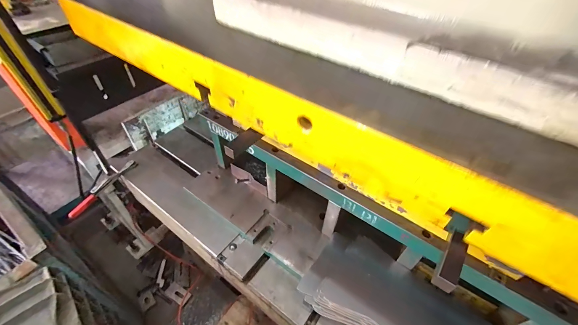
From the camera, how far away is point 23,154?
4.465ft

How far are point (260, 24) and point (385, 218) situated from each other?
0.473 meters

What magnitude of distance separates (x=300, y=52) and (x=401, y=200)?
0.268 m

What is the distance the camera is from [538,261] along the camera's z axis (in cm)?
26.1

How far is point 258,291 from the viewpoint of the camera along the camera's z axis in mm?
706

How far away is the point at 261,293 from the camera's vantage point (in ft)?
2.312

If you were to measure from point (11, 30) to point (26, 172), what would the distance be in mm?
1695

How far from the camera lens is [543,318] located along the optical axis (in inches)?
19.11

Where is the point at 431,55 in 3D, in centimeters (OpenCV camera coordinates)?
(17.2, -12.8, 31.8)

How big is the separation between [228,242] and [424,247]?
53.4cm

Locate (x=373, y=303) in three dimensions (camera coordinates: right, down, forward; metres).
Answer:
(0.239, 0.399, 0.748)

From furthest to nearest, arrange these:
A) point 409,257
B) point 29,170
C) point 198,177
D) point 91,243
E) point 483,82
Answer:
point 29,170
point 91,243
point 198,177
point 409,257
point 483,82

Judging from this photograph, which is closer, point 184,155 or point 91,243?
point 184,155

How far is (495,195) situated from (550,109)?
4.84 inches

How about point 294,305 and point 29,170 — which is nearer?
point 294,305

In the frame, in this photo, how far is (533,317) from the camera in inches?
19.64

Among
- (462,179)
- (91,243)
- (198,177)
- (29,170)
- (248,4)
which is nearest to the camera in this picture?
(462,179)

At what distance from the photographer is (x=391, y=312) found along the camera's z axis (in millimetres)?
733

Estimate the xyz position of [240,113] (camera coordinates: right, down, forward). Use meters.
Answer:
(-0.077, -0.079, 0.424)

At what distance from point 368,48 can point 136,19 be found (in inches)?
90.80

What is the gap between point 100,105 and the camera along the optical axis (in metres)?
1.147

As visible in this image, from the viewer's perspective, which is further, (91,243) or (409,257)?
(91,243)

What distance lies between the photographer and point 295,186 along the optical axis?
0.945m
